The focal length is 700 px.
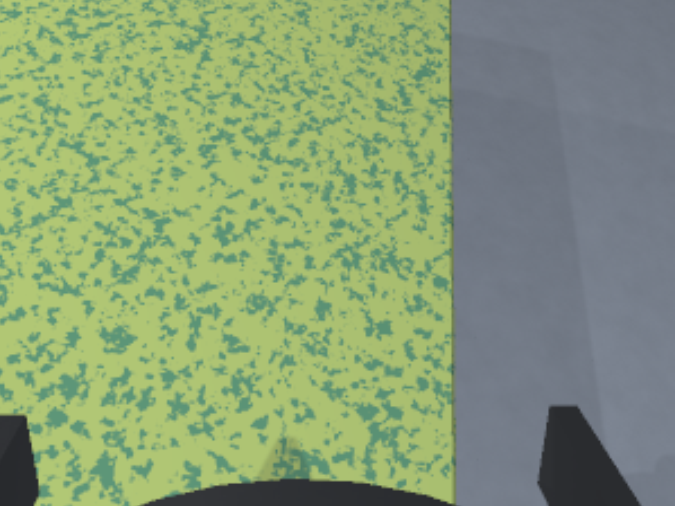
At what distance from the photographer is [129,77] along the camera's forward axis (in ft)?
1.019

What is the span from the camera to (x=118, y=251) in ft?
0.851

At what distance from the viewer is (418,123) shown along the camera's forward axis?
1.089ft

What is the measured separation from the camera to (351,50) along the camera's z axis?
0.352m

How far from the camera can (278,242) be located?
10.90 inches

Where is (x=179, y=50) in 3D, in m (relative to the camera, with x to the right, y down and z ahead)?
(-0.075, -0.096, 0.327)

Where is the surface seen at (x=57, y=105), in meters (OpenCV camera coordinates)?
(-0.120, -0.063, 0.293)

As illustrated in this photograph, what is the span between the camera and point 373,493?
0.068m

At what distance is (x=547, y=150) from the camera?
1.745 metres

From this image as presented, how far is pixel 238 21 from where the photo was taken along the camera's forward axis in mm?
348

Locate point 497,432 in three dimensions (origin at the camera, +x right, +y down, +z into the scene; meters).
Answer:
(0.288, 0.323, 1.291)

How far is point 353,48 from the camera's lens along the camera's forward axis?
0.353m

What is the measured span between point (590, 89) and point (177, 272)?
1870 millimetres
